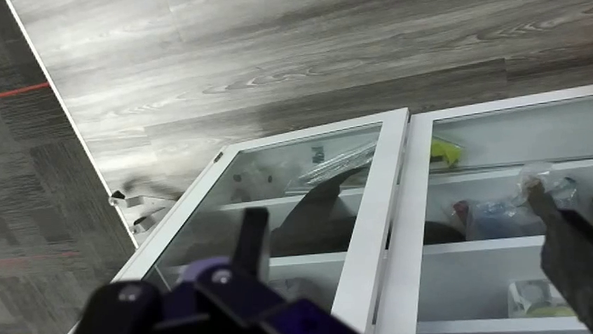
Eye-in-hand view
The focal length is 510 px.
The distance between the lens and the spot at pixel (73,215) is 2.2 m.
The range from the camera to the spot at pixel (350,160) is 1.5 m.
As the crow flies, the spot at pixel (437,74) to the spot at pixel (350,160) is 0.4 m.
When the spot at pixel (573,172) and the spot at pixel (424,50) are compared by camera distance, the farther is the spot at pixel (424,50).
